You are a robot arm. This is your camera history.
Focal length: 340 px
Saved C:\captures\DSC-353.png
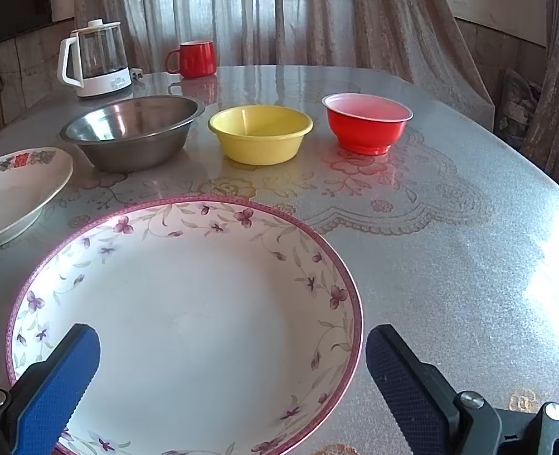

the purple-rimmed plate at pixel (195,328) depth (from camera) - 187 millimeters
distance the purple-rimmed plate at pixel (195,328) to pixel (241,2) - 1883 millimeters
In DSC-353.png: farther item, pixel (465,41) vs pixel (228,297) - Pixel (465,41)
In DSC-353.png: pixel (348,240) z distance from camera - 264 millimeters
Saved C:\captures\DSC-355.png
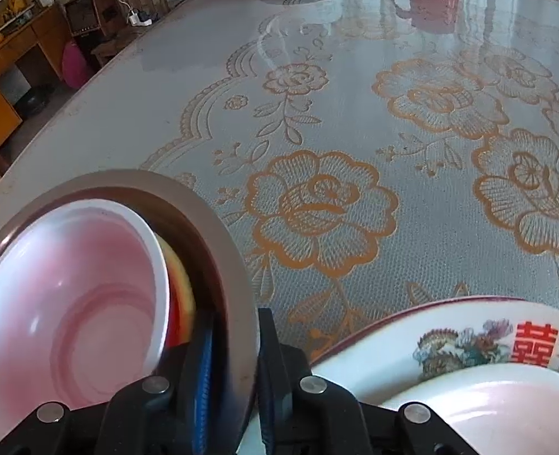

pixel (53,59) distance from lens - 1974 millimeters
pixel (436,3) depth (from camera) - 355 millimeters
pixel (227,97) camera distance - 276 millimeters
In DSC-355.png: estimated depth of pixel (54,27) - 1862 millimeters
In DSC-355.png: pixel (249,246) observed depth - 184 millimeters
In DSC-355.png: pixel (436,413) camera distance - 67 millimeters
